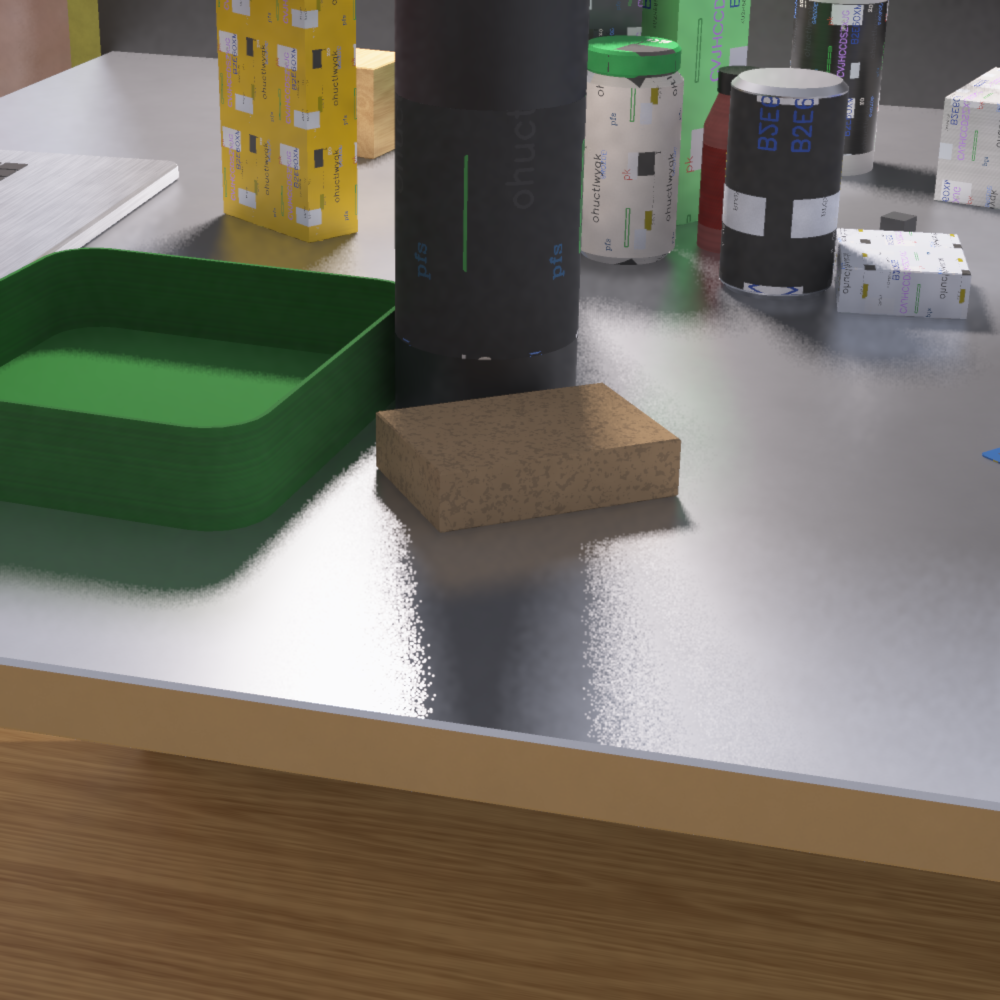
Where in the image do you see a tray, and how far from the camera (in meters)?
[185, 374], 0.991 meters

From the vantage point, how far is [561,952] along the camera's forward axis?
176.8 centimetres

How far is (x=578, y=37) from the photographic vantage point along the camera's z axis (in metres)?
0.873

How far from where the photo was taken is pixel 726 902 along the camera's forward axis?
184.4 cm

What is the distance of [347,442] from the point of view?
3.006ft

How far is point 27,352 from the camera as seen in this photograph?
1.017 meters

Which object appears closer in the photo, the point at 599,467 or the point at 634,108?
the point at 599,467

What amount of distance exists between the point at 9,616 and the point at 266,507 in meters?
0.130

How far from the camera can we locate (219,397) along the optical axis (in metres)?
0.961

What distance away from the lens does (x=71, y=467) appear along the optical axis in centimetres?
83.0

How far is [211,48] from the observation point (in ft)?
5.792

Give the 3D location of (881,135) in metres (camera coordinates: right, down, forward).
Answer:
(0.296, -0.283, 1.532)

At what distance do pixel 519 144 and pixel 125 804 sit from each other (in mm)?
1262

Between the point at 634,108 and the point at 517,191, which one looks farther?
the point at 634,108

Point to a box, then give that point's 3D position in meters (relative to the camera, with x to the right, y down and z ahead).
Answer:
[901,274], at (0.224, -0.126, 1.100)

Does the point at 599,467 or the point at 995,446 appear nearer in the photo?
the point at 599,467

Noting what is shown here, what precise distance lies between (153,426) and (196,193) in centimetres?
55.3

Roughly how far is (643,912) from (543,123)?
3.632 feet

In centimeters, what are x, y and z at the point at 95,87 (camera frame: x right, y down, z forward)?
(-33.7, -34.3, 164.2)
